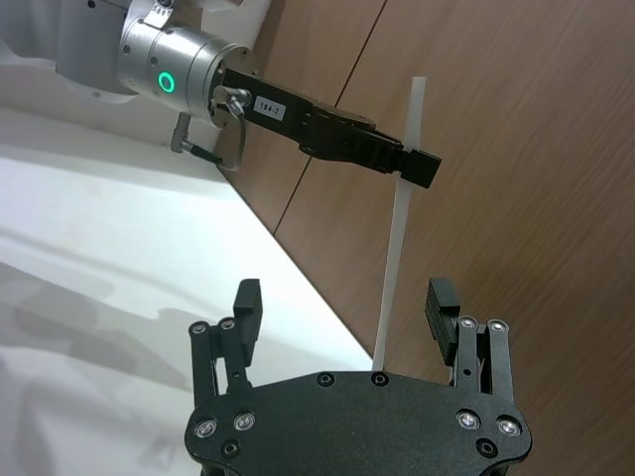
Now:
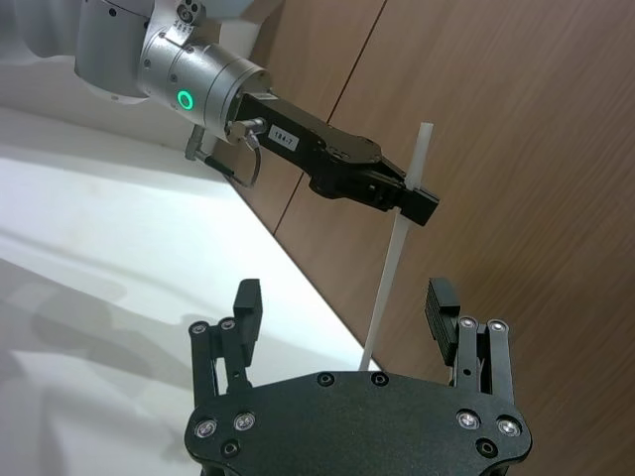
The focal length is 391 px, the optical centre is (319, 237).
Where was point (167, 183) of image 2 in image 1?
[166, 183]
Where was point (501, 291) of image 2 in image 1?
[502, 291]
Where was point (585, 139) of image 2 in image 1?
[587, 138]
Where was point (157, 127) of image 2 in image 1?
[157, 127]
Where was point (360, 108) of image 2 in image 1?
[360, 108]
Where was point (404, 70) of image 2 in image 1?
[404, 70]
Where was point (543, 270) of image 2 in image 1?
[544, 270]
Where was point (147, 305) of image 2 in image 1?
[145, 305]
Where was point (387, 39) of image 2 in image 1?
[387, 38]
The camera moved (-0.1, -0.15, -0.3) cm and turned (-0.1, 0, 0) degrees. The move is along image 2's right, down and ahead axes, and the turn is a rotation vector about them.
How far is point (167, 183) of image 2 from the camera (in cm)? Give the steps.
Same point in image 1: (166, 183)
Lens distortion: small
With the camera's turn undone = (166, 183) rotated by (0.1, 0, 0) degrees = (166, 182)
Shift in x = 166 − 167 = -1 px, too small to triangulate
Estimated depth ≈ 85.0 cm
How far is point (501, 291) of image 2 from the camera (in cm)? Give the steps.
Same point in image 1: (502, 291)
Lens distortion: small
With the camera's turn undone = (502, 291) rotated by (0.1, 0, 0) degrees = (502, 290)
Shift in x = 502 − 501 = 1 px, too small to triangulate
Estimated depth ≈ 51.4 cm
